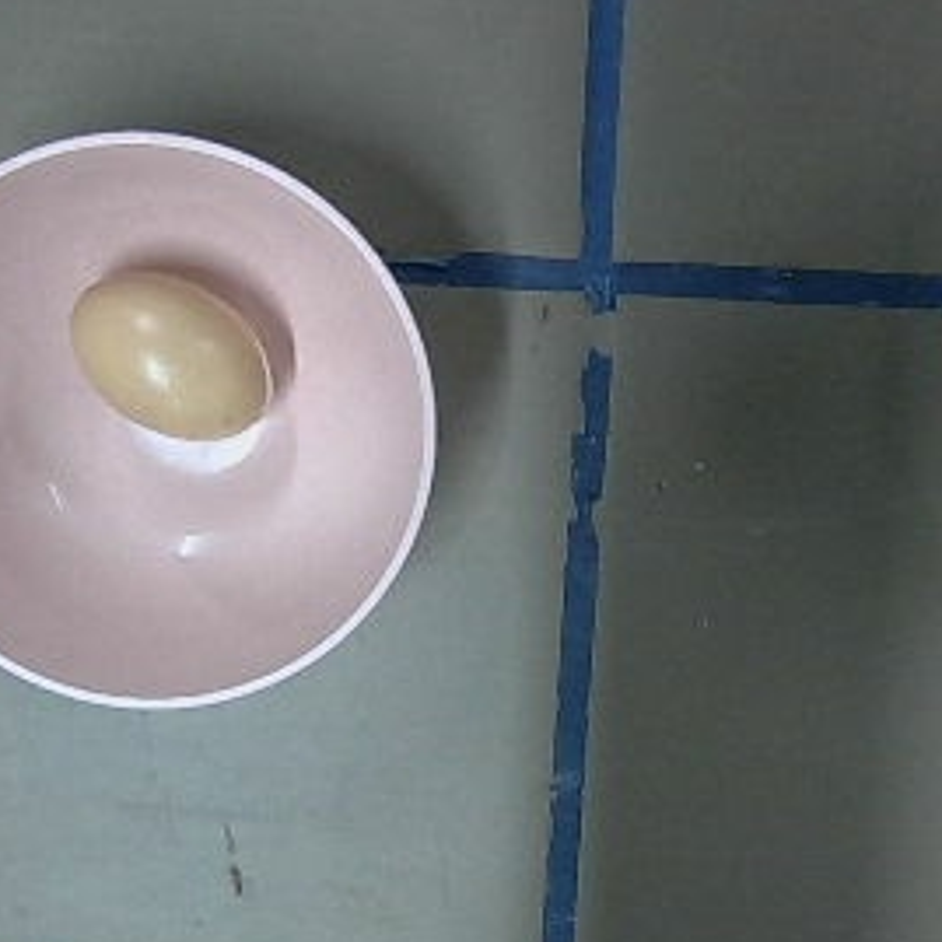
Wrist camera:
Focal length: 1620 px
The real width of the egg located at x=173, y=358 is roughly 1.7 inches.
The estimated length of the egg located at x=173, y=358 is 2.4 inches.
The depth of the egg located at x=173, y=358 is 17.5 inches.
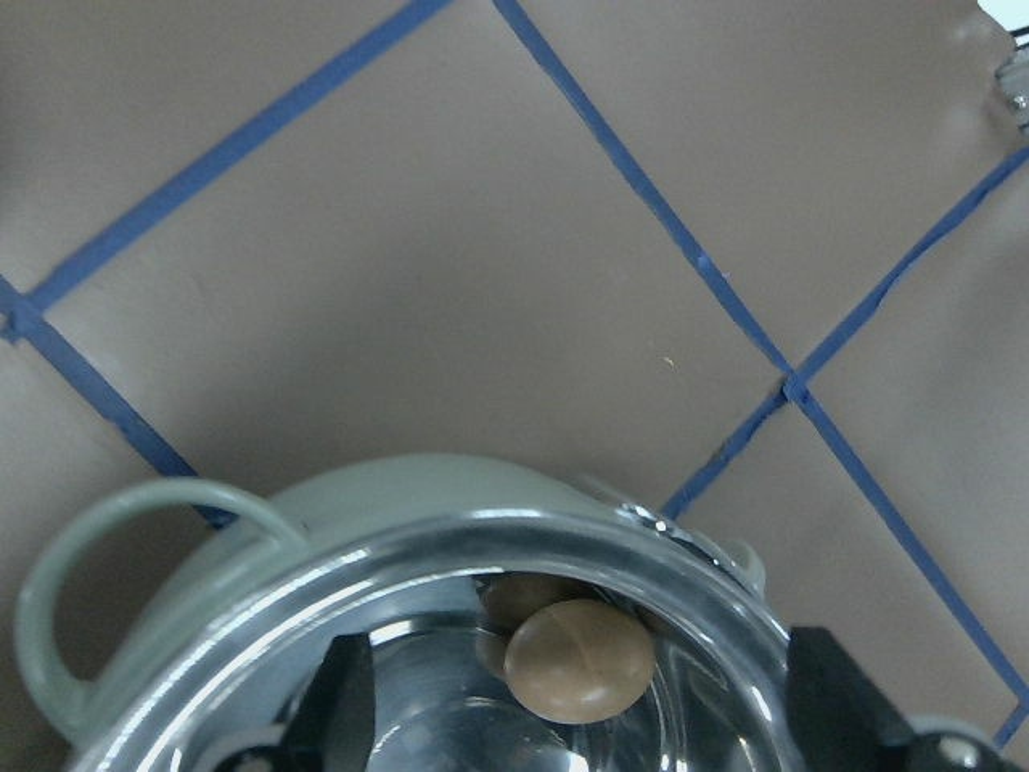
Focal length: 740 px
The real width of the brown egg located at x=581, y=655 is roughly 2.2 inches.
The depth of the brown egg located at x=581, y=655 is 10.5 inches.
